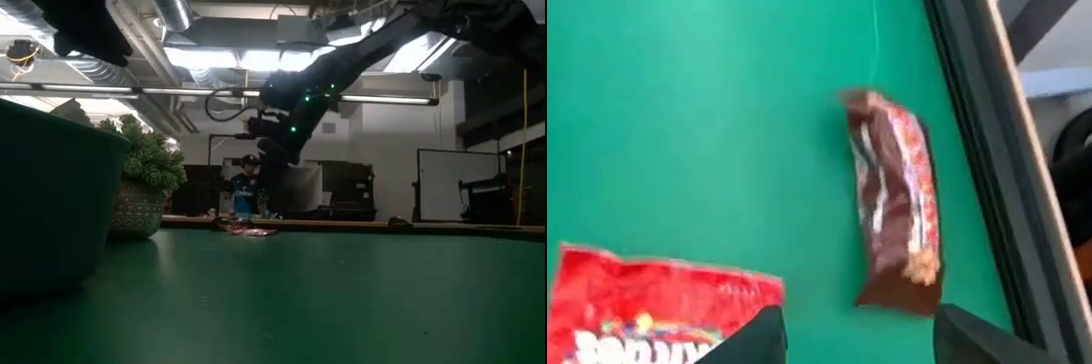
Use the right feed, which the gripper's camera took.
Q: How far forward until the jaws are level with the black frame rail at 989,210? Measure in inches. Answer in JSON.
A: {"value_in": 3.9}
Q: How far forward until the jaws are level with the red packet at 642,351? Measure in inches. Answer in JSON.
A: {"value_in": 2.1}
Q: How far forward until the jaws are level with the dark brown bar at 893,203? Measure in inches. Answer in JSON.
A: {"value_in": 2.9}
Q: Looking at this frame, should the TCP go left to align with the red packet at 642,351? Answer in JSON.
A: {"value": true}
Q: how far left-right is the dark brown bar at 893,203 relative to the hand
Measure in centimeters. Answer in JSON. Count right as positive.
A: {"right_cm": 2.0}
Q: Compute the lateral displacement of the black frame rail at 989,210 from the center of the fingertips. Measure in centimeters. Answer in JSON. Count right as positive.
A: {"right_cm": 6.6}
